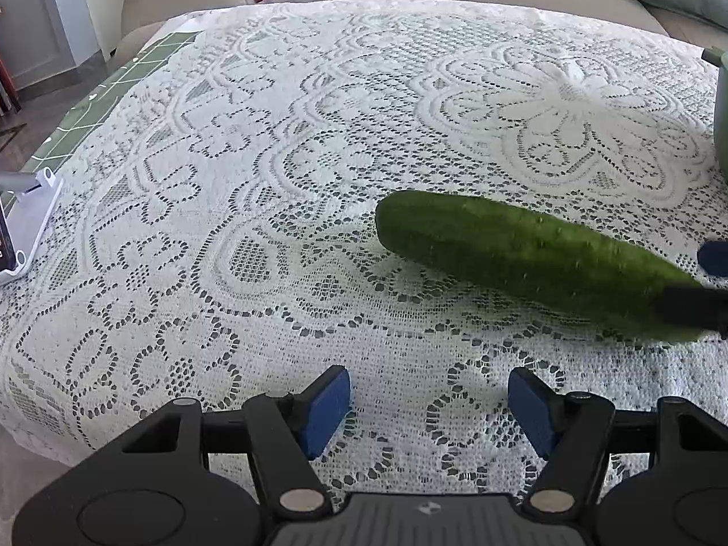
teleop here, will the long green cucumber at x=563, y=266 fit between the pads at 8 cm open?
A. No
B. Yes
B

